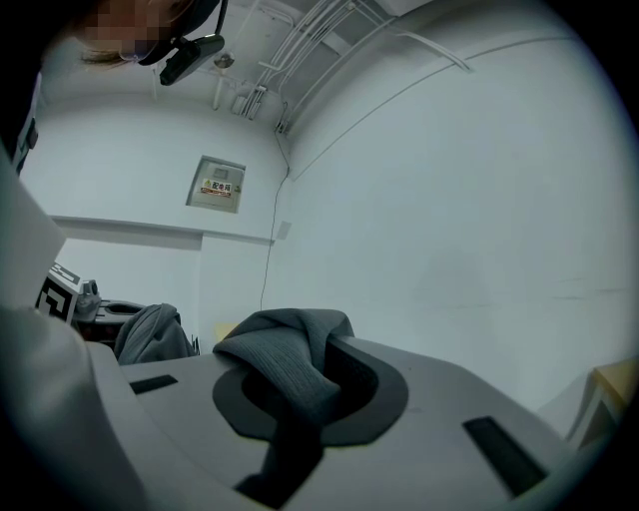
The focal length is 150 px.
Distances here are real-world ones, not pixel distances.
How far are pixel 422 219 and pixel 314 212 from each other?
78.9 cm

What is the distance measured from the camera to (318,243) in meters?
1.07

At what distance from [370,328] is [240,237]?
49.87 inches

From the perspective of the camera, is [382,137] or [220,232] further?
[220,232]

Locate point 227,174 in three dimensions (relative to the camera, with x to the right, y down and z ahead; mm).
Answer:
(-895, -809, 1242)

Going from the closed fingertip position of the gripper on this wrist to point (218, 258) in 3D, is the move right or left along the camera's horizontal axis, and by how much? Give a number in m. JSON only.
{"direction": "left", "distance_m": 0.855}

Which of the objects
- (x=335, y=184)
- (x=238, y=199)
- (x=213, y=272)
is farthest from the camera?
(x=238, y=199)

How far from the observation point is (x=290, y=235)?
4.680 ft

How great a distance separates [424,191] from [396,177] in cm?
16.3

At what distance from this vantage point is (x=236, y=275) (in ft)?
4.06

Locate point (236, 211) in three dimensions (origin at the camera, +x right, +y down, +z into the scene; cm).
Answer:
(-76.3, -42.2, 127.0)

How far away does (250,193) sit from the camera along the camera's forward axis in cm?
134.4

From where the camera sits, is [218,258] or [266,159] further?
[266,159]

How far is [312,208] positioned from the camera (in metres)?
1.18

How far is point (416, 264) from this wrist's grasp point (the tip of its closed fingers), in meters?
0.59

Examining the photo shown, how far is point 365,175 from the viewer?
0.77m

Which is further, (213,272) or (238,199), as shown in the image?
(238,199)

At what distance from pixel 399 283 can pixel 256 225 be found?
4.158 feet

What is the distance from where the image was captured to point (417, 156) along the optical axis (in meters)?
0.54

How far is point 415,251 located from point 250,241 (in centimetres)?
131.6

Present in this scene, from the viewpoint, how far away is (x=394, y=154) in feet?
2.06

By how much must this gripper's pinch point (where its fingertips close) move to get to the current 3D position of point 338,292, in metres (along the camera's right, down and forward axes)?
(0.128, 0.163, 0.765)

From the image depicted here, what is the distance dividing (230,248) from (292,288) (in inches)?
26.22

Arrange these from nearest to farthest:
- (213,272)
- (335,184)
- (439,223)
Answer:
(439,223), (335,184), (213,272)

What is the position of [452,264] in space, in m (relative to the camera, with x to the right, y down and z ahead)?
(0.478, 0.030, 0.432)

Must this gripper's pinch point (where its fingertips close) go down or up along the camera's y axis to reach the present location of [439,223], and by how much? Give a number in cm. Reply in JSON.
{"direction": "up", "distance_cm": 18.0}

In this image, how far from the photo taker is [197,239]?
1.12 metres
